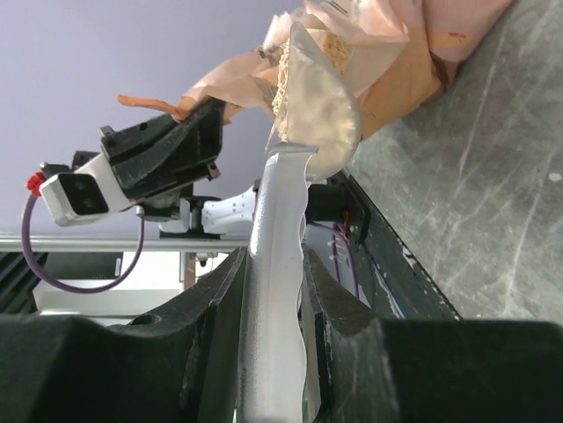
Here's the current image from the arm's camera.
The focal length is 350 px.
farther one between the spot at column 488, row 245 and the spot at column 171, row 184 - the spot at column 171, row 184
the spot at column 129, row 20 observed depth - 66.8 centimeters
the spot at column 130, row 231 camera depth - 88.0 centimeters
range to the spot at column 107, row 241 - 86.8 centimeters
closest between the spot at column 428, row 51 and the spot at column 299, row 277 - the spot at column 299, row 277
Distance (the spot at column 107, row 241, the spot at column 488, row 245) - 86.2 centimeters
